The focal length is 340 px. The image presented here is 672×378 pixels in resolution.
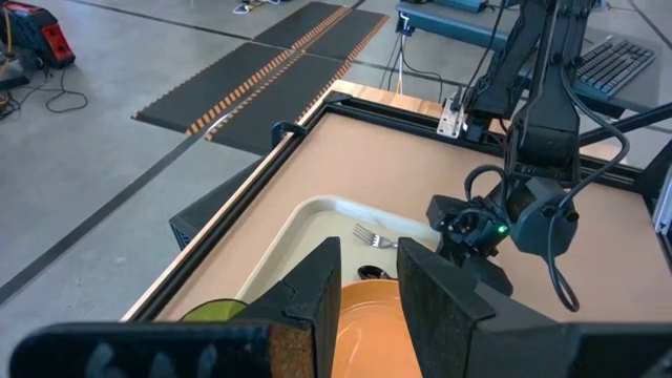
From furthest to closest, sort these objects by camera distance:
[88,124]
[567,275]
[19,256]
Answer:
[88,124] > [19,256] > [567,275]

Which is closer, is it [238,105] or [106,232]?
[106,232]

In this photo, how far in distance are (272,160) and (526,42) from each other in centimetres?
52.3

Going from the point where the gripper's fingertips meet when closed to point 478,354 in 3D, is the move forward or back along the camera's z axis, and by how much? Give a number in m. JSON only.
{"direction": "back", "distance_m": 0.053}

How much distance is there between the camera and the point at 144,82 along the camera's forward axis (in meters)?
2.952

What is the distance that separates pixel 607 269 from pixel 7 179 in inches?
115.76

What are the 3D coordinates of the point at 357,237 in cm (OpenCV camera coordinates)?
(3.2, 7.8, 59.7)

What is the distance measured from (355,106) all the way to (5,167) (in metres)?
2.507

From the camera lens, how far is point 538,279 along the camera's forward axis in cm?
55.9

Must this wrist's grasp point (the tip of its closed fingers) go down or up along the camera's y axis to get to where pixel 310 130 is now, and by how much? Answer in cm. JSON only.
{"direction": "up", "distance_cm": 17.3}

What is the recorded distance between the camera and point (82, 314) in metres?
1.497

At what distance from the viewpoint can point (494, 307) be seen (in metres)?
0.063

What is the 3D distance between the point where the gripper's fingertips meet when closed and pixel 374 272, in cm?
44.5

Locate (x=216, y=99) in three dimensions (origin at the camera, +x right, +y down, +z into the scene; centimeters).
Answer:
(-100.0, -76.9, 276.6)

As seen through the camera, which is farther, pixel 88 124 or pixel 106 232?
pixel 88 124

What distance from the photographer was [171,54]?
132.65 inches

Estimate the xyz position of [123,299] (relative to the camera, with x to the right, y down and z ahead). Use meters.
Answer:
(-0.996, 0.492, 1.553)

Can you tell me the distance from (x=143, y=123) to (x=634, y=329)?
2.947m

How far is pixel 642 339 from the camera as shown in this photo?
35mm

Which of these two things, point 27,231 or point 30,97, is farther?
point 30,97

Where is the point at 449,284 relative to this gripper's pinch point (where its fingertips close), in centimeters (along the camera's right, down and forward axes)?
(1.4, 0.1, -3.6)

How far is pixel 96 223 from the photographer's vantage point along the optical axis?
186.9cm

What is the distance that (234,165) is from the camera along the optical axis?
87.58 inches

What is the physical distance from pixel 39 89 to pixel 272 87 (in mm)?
1930

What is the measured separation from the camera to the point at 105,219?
1.883 m

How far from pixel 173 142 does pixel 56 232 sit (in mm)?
884

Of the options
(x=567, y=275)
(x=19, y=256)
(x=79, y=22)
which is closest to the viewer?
(x=567, y=275)
